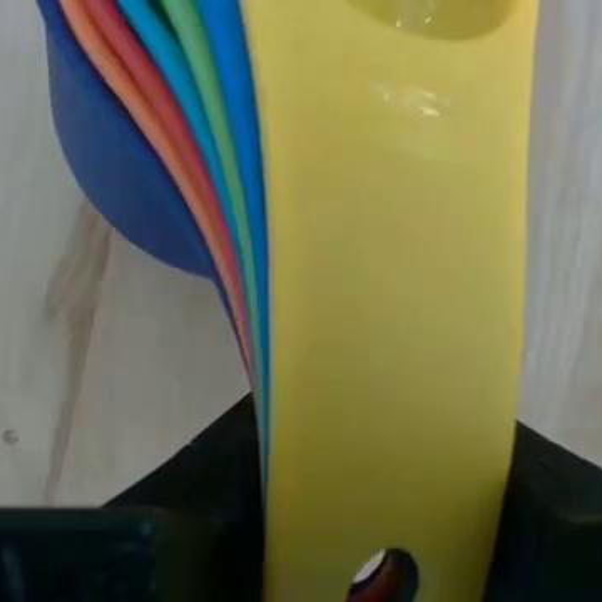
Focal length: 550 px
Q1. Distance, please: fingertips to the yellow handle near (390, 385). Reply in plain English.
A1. Distance from the claw tips to the yellow handle near (390, 385) is estimated at 5.0 cm.

